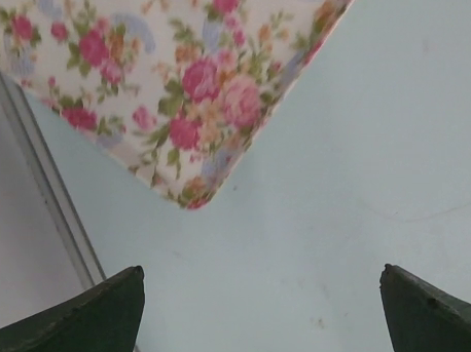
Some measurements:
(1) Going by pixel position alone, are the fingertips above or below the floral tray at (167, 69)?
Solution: below
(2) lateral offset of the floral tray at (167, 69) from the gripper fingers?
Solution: 2.8 in left
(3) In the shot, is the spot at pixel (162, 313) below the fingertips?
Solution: yes
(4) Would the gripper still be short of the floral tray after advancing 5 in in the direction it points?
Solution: yes
